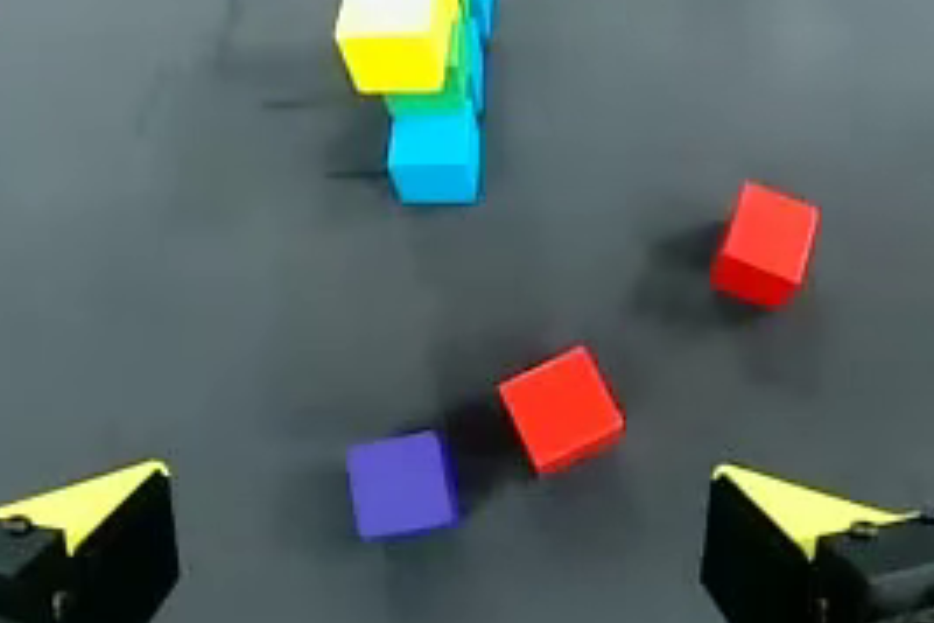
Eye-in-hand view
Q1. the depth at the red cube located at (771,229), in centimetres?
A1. 23.9

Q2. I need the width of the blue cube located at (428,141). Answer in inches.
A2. 1.3

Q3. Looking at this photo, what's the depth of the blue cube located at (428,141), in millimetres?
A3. 273

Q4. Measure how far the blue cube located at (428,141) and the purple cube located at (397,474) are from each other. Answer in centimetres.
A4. 12.0

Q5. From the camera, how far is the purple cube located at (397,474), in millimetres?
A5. 221

